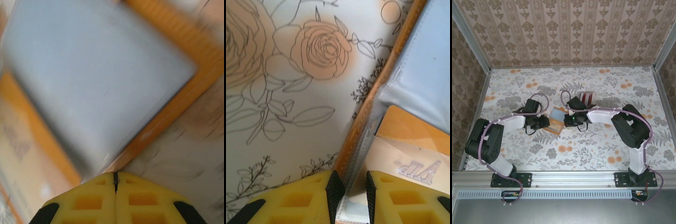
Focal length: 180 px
Operator: tool tip to the card holder at (374,101), distance please
(A) 4 centimeters
(B) 8 centimeters
(C) 17 centimeters
Robot: A
Operator: gripper has to go left to reach the pale card at (416,168)?
(A) Yes
(B) No
Robot: B
Operator: How far does the pale card at (416,168) lie from the point of view of this shot?
(A) 11 centimeters
(B) 3 centimeters
(C) 7 centimeters
(D) 5 centimeters
Robot: A
